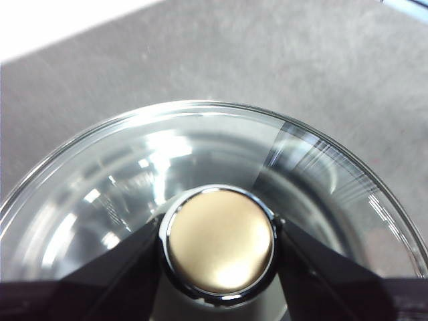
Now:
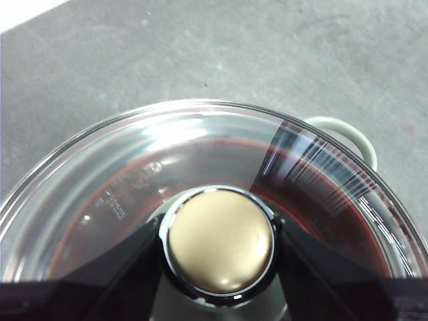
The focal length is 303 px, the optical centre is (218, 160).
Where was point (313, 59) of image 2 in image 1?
[293, 97]
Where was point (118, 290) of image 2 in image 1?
on the gripper
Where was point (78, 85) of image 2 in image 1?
[81, 108]
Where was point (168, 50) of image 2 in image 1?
[164, 82]
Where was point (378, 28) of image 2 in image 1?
[351, 73]
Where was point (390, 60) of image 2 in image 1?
[359, 101]
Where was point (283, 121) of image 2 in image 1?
moved
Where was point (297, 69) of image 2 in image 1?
[278, 104]
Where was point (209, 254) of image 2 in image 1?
moved
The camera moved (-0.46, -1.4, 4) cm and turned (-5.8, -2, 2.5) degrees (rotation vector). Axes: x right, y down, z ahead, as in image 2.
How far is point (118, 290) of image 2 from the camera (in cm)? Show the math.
Same point in image 1: it moves with the camera, so can't triangulate
Estimated depth ~ 7.9 cm
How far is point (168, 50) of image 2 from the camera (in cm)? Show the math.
Same point in image 1: (164, 82)
Lens distortion: small
With the camera's turn undone = (164, 82) rotated by (5.8, 2, -2.5) degrees = (169, 51)
Shift in x = 169 - 168 = 1 px, too small to triangulate
Estimated depth ~ 45.0 cm
